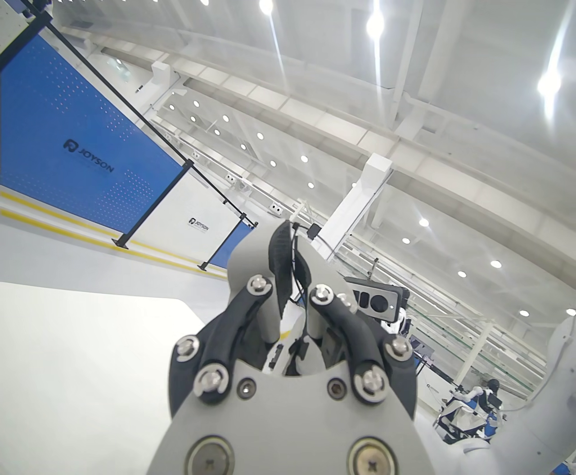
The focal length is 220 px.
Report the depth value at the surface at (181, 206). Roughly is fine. 2.6 m
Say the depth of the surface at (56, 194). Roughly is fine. 1.5 m
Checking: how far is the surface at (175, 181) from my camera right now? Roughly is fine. 2.2 m
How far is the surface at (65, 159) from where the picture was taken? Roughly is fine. 1.5 m
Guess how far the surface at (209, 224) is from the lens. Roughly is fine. 3.0 m
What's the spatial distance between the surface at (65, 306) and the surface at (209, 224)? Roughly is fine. 2.8 m
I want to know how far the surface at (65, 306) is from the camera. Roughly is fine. 0.4 m
